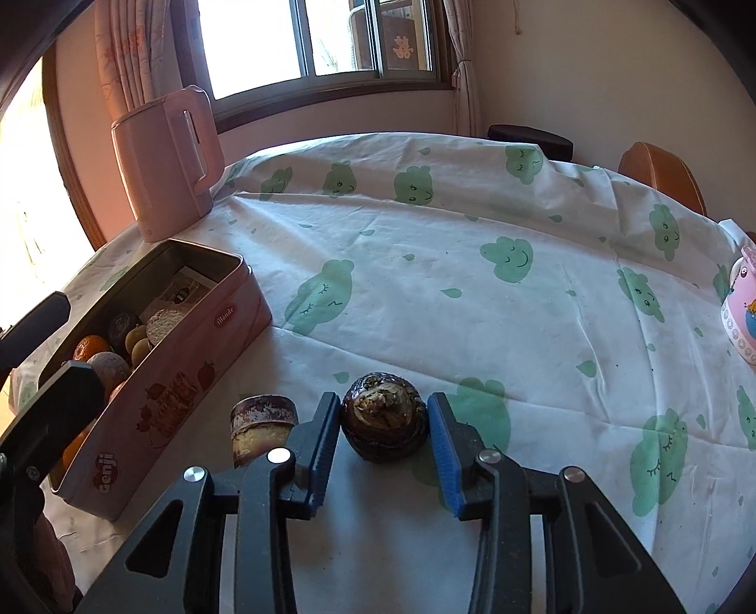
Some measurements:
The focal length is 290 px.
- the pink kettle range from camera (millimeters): 266
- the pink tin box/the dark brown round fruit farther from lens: pink tin box
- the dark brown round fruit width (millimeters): 35
